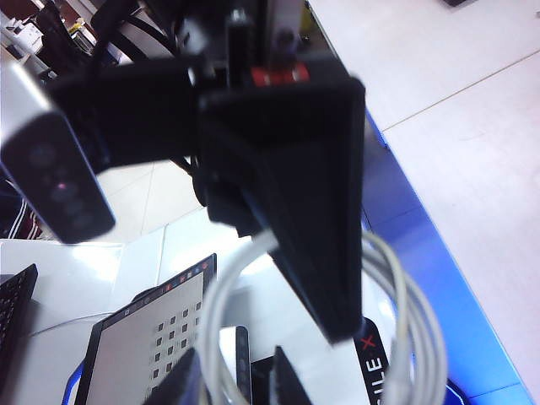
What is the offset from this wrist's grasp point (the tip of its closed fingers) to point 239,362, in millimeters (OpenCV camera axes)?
(-21, 97, 224)

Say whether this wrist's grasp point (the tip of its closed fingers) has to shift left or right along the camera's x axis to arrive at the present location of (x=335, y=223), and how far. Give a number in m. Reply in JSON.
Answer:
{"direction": "right", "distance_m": 0.029}

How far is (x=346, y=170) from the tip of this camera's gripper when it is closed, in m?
0.07

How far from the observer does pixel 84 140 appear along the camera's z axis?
0.14m

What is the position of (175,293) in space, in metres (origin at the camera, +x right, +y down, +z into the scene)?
(-0.130, 0.120, 0.501)

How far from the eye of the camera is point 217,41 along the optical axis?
6.11 inches

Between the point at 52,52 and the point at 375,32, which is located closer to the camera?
the point at 375,32

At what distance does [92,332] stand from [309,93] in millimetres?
572

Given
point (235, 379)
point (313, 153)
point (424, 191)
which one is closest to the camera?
point (313, 153)

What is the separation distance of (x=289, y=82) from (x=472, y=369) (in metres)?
1.05

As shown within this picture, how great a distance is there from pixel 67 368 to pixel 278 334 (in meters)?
0.36

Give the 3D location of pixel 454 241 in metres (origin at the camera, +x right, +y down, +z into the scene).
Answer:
(0.186, 0.042, 0.399)

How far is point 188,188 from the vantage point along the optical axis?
2.22 m

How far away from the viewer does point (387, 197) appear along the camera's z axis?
144.2 centimetres

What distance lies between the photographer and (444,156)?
0.47 m

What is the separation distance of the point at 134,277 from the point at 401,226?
3.138 ft

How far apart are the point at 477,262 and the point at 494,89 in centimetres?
24.9

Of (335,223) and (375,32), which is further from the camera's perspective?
(375,32)

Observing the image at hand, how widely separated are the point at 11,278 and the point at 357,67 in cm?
68.6

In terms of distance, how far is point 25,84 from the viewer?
11.3 centimetres

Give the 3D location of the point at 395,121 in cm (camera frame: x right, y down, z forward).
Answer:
(17.3, -11.4, 55.3)

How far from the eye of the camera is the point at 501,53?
524 millimetres

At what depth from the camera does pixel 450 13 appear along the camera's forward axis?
0.64 metres

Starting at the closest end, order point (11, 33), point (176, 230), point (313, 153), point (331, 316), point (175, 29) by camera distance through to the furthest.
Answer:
point (331, 316) → point (313, 153) → point (175, 29) → point (176, 230) → point (11, 33)

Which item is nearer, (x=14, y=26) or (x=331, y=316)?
(x=331, y=316)

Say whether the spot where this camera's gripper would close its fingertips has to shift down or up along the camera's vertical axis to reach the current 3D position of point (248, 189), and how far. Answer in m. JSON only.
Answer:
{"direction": "up", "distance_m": 0.041}

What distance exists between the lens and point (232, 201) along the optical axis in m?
0.16
